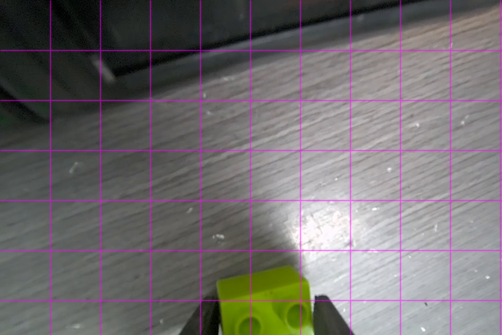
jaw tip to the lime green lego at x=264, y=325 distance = 0.6 inches
